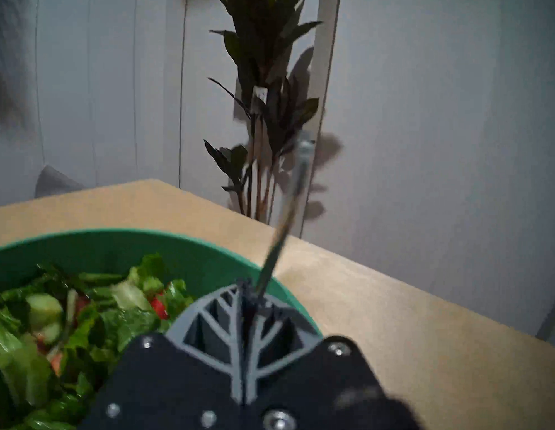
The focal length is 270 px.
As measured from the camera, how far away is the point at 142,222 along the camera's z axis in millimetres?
406

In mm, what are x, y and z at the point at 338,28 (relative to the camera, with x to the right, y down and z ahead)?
(336, -972, 1346)

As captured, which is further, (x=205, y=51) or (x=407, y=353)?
(x=205, y=51)

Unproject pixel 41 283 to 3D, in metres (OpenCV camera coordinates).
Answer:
(-0.159, 0.047, 0.153)

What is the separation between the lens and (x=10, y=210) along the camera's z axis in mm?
376

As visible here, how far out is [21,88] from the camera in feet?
4.75

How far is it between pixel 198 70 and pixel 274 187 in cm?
118.7

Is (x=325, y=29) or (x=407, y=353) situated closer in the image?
(x=407, y=353)

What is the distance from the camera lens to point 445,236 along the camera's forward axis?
1.29 m

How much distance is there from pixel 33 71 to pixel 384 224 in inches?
98.98

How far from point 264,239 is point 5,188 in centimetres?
227.6

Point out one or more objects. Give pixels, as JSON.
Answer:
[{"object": "salad", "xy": [25, 344]}, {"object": "handle", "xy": [288, 216]}]

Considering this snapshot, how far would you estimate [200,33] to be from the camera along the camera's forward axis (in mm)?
1868

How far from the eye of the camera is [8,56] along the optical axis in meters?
1.30

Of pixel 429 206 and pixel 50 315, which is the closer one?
pixel 50 315

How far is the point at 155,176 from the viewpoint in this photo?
2316mm

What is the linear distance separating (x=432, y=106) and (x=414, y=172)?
0.31 meters

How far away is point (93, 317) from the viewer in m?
0.14
